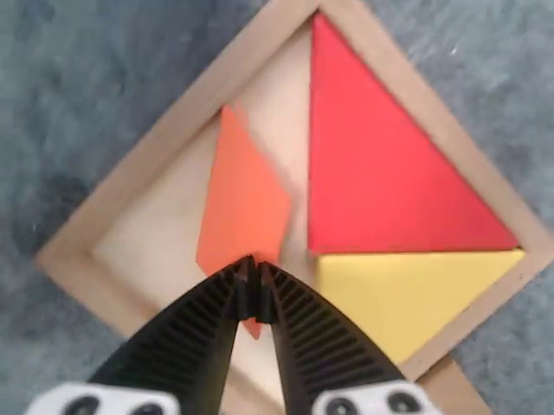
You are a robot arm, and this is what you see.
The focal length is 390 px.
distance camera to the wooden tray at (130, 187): 121 mm
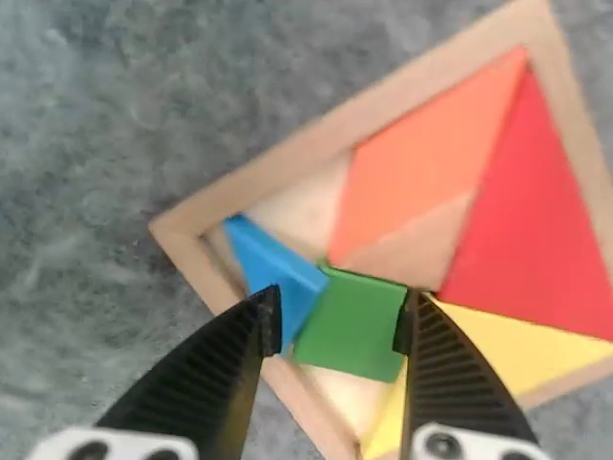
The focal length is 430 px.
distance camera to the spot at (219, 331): 102 mm
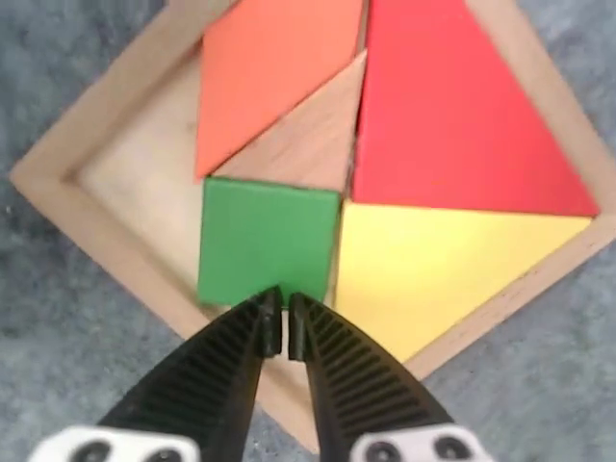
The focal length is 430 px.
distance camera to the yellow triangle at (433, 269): 120 mm
